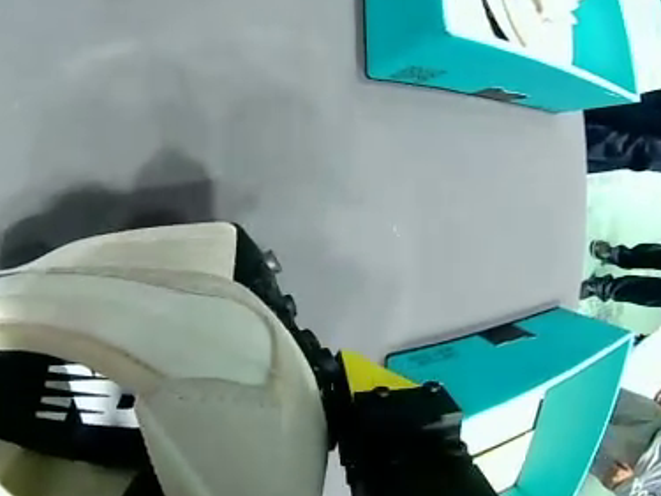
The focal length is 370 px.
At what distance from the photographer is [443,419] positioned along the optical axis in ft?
0.252

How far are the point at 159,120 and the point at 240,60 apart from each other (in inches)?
3.66

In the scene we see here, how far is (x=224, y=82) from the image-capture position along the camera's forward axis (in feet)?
1.003

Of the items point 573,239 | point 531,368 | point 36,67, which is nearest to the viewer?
point 36,67

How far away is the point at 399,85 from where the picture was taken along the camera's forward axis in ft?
1.163

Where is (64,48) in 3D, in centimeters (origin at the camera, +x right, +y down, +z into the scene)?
(-25.2, -18.5, 25.0)

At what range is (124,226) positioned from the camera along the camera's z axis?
30.0 cm

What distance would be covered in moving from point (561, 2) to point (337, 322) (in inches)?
17.24

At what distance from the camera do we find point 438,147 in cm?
37.8

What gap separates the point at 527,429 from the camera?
0.503 meters

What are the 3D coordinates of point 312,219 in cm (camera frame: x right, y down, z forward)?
(-1.7, -2.7, 35.2)

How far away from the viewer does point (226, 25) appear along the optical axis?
29.5cm

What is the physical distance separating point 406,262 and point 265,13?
11.40 inches

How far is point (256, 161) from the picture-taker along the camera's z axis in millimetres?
327

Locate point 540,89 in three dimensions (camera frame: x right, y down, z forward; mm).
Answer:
(224, -160, 322)

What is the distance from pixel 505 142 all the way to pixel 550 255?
0.176 meters

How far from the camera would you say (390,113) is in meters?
0.357

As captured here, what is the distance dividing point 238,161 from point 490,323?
1.169 ft

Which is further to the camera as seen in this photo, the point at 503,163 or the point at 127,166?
the point at 503,163

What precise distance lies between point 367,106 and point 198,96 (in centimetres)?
16.3

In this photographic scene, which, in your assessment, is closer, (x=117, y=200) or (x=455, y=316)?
(x=117, y=200)

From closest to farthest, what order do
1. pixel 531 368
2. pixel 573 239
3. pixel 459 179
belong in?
pixel 531 368, pixel 459 179, pixel 573 239

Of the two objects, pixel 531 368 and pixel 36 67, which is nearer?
pixel 36 67
